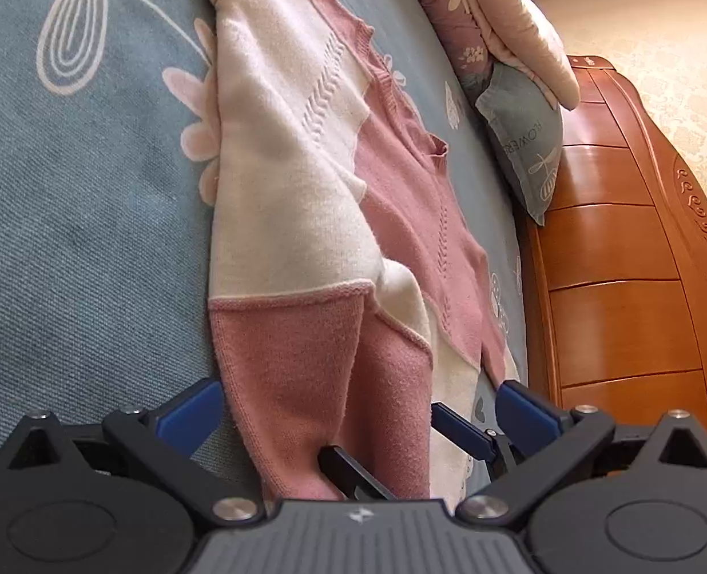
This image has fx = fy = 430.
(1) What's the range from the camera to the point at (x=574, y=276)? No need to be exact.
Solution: It's roughly 100 cm from the lens.
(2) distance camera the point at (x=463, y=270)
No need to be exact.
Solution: 52 cm or so.
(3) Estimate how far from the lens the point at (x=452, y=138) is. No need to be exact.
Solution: It's about 66 cm away.
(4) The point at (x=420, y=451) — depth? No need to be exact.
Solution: That's 24 cm.
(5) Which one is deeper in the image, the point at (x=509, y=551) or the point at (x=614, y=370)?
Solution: The point at (x=614, y=370) is the more distant one.
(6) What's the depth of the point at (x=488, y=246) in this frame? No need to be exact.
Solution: Roughly 74 cm.
